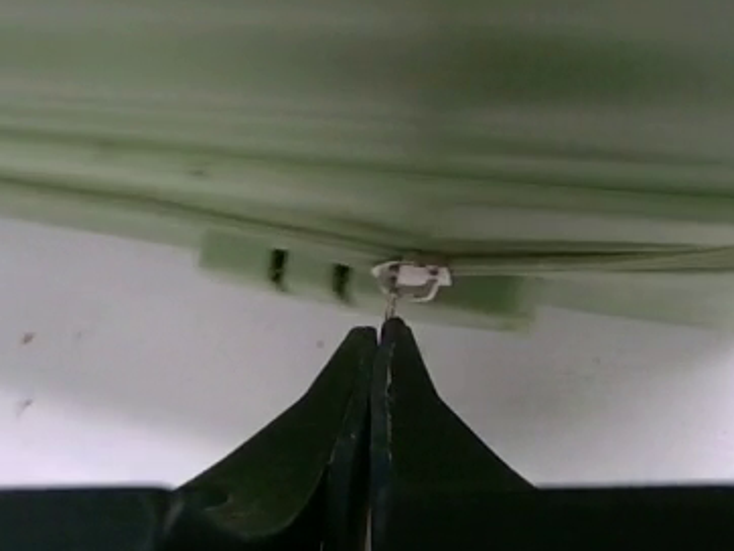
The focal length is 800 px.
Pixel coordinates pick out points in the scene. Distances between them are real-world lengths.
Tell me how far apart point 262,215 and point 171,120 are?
0.031 m

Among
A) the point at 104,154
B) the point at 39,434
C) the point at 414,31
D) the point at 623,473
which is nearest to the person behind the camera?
the point at 414,31

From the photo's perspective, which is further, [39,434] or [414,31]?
[39,434]

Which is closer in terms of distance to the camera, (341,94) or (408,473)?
(408,473)

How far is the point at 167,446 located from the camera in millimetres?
296

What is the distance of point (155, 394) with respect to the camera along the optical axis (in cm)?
30.3

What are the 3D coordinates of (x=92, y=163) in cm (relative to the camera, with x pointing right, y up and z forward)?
(-5.8, 2.4, 17.0)

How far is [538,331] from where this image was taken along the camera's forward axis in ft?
0.858

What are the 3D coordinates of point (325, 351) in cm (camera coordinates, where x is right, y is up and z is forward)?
(-1.4, -2.6, 28.5)

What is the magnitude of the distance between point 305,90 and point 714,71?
0.199 feet

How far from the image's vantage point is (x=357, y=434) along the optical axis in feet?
0.310

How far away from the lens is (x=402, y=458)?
0.280 feet

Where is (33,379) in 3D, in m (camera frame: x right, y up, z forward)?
(-0.131, -0.041, 0.323)

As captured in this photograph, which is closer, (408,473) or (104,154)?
(408,473)

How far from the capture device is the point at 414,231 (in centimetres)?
15.7

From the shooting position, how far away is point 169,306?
0.310 m

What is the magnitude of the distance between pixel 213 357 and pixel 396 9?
0.704 feet

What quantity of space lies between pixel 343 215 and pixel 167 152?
0.036 meters

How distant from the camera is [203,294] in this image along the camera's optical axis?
307 mm

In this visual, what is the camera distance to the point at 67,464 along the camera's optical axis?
0.308 meters

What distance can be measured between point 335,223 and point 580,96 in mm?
68

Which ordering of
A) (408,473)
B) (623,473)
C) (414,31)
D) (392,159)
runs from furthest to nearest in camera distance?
(623,473)
(392,159)
(414,31)
(408,473)
